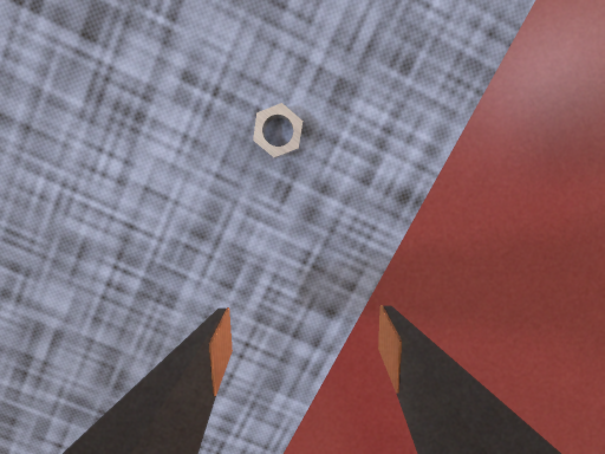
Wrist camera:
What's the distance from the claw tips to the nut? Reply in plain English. The nut sits 0.087 m from the gripper's fingertips.
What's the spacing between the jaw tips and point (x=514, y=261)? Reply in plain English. The separation between the fingertips and point (x=514, y=261) measures 0.111 m.
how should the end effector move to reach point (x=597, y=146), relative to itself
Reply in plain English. Getting the fingertips onto point (x=597, y=146) requires moving 0.134 m to the right, 0.068 m up and 0.042 m forward.
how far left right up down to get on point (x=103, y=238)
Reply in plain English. To aim the arm at point (x=103, y=238), jog it 0.095 m to the left and 0.025 m up.
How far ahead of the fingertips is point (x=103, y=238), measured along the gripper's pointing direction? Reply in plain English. The fingertips would draw even with point (x=103, y=238) after a forward move of 0.038 m.
